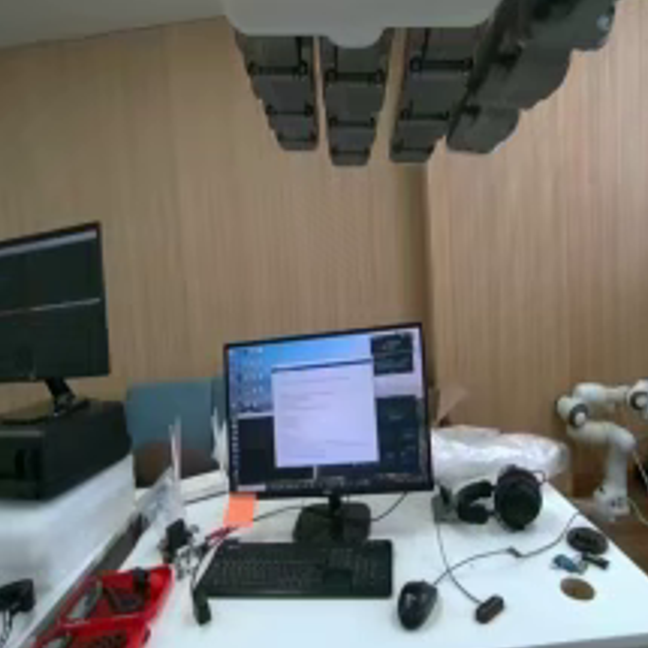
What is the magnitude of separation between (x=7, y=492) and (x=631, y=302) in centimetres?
325.7

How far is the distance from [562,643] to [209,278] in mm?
2559

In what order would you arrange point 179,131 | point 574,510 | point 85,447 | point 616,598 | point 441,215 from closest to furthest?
point 616,598 < point 574,510 < point 85,447 < point 441,215 < point 179,131

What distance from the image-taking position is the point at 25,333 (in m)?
1.212

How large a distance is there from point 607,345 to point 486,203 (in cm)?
107.5

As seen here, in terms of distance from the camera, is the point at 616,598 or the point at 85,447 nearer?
the point at 616,598

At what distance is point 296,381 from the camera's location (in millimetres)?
1117

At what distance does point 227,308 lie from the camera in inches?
112.77

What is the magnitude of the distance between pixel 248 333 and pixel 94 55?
1.789 m

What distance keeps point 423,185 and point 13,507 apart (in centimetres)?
239.7

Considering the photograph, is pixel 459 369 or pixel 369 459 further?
pixel 459 369

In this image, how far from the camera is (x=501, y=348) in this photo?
8.528ft

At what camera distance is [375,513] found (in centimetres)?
115.5

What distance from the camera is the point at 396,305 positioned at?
9.302 feet

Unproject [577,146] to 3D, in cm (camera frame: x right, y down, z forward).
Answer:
(161.4, -85.5, 259.4)

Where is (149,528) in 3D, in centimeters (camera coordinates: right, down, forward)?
(-55.2, 48.9, 130.2)

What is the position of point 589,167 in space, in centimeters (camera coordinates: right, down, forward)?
(169.5, -75.5, 259.8)

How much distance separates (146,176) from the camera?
287.2cm

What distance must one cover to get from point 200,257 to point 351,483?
6.957 ft

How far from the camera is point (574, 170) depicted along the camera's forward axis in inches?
102.19

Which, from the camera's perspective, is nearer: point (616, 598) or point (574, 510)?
point (616, 598)

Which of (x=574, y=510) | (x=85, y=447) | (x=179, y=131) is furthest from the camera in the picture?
(x=179, y=131)

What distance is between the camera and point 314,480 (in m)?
1.091
